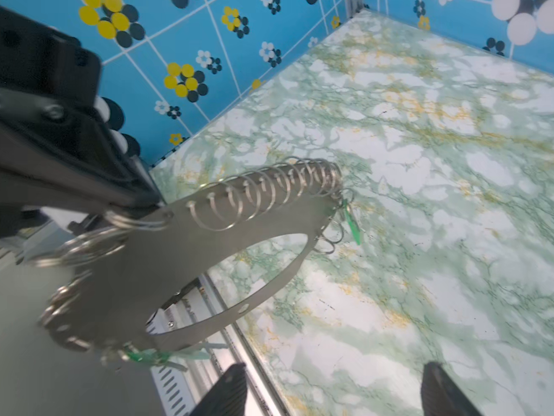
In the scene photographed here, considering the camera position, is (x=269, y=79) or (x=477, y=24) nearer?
(x=477, y=24)

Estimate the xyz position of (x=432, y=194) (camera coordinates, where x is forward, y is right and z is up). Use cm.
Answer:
(42.8, 25.8, 2.2)

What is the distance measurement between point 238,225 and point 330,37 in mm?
776

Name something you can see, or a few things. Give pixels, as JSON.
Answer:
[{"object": "silver wire rings", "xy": [269, 186]}, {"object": "green plastic tag", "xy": [353, 227]}, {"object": "flat grey crescent-shaped metal keyring", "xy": [186, 252]}]

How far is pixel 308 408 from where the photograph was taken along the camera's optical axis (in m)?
0.35

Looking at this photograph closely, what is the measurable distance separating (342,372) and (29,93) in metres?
0.38

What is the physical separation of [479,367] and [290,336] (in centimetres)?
24.6

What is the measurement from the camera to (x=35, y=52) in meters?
0.16

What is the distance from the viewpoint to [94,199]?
13.0 centimetres

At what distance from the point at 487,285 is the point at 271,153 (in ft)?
1.48

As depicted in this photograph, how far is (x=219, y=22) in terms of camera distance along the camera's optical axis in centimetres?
71.0

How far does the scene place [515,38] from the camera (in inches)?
20.03

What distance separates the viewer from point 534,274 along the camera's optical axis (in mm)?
315

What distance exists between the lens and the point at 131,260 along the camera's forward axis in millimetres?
139

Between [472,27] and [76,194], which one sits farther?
[472,27]

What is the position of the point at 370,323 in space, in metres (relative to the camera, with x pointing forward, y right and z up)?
(0.370, 0.131, -0.150)

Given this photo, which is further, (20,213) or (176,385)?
(176,385)

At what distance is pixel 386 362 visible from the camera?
1.112 ft
